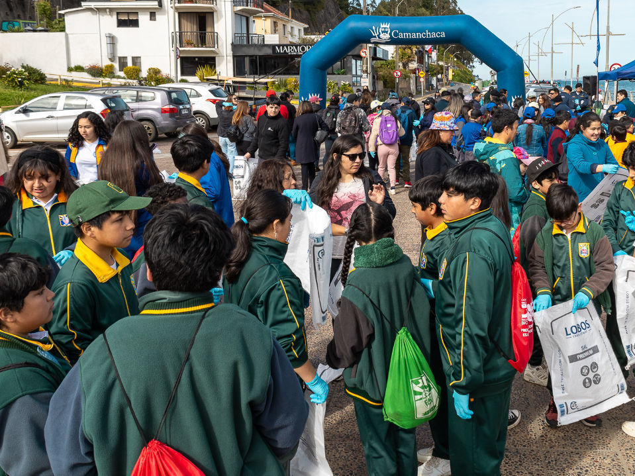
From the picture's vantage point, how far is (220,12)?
4874 cm

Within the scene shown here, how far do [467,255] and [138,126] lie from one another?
3423 millimetres

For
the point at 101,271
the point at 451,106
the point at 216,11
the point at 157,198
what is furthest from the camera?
the point at 216,11

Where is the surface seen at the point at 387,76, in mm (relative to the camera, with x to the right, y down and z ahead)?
(6494, -15066, 58368)

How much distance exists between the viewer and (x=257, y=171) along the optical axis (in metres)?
4.60

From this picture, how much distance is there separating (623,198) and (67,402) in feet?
13.3

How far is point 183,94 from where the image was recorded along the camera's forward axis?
21842 millimetres

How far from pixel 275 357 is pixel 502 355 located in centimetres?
148

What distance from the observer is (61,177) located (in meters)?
4.38

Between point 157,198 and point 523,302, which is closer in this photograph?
point 523,302

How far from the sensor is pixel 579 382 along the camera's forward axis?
3.69m

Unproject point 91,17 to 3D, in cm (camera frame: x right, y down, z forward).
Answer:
(-1669, -1633, 4729)

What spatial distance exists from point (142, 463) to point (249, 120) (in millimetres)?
10371

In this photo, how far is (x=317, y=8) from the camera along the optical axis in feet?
248

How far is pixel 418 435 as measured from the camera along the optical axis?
4.07 m

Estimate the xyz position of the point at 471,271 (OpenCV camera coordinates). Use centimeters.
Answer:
(69, 15, 279)

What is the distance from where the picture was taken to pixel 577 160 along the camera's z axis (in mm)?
6218

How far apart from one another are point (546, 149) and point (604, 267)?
693 centimetres

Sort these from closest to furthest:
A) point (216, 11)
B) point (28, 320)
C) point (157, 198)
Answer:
point (28, 320) < point (157, 198) < point (216, 11)

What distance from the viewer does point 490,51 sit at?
718 inches

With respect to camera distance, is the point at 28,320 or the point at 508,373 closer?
the point at 28,320

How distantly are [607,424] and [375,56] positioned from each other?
185ft

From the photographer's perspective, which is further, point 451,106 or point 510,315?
point 451,106
